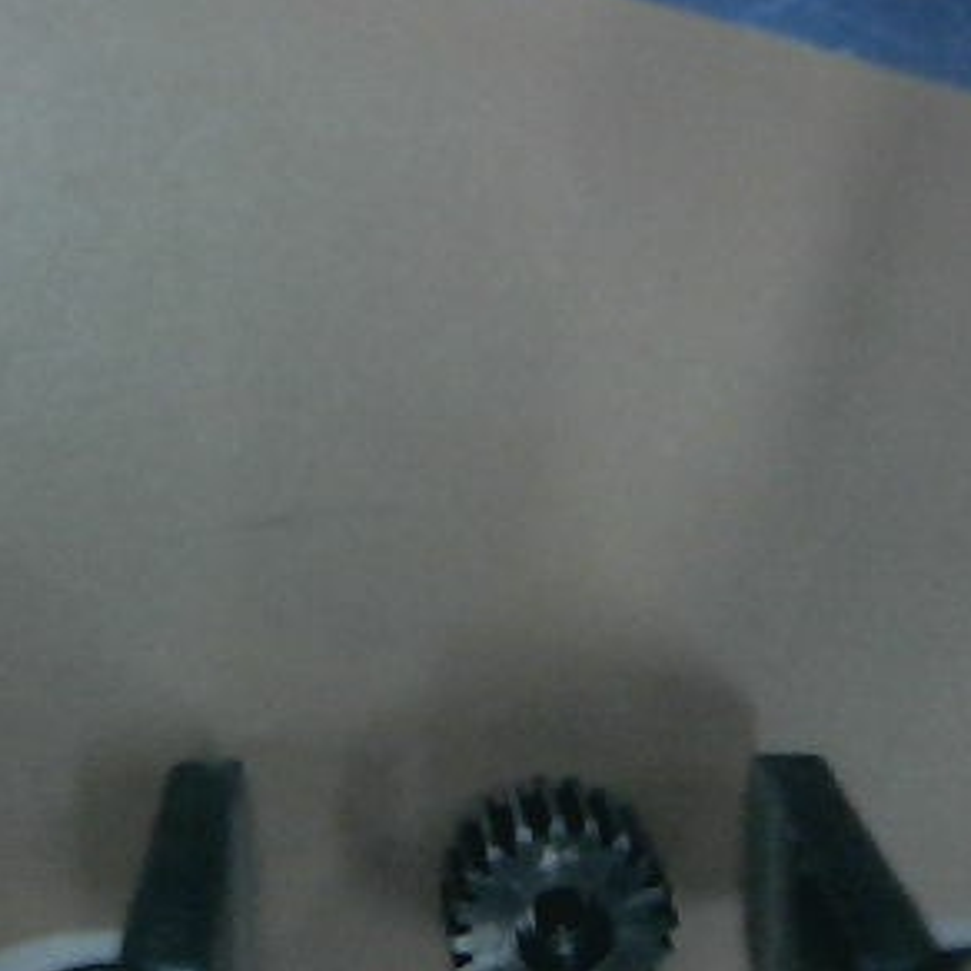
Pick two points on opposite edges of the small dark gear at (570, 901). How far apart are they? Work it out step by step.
Real size ≈ 2.2 cm
Endpoints: (451, 945), (660, 869)
Size in the image = √((660 - 451)² + (945 - 869)²) = 222 px
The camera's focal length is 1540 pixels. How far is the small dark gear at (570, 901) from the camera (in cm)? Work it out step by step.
Depth = focal length · real size / size in the image = 1540 · 2.2 / 222 = 15.3 cm
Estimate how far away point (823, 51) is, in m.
0.149
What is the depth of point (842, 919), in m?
0.123
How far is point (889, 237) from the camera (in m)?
0.151
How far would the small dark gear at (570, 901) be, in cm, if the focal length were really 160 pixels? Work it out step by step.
Depth = focal length · real size / size in the image = 160 · 2.2 / 222 = 1.6 cm
